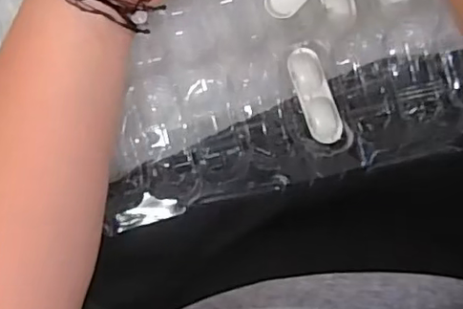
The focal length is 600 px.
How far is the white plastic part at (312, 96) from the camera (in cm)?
38.2
